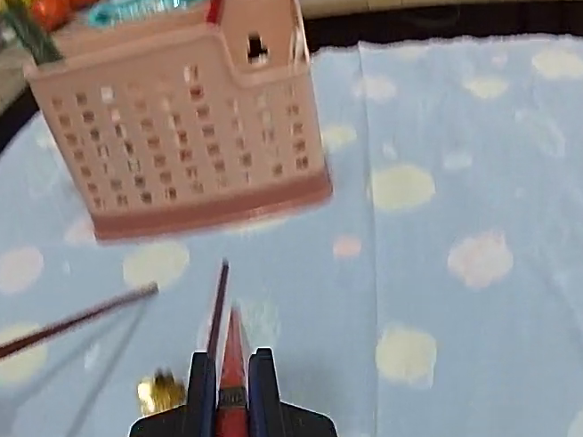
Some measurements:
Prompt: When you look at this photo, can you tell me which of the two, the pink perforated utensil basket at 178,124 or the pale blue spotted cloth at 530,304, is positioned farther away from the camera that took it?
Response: The pink perforated utensil basket.

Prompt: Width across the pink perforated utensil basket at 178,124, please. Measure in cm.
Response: 17.9 centimetres.

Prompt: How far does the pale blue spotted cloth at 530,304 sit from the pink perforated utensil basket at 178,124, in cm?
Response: 24.3 centimetres.

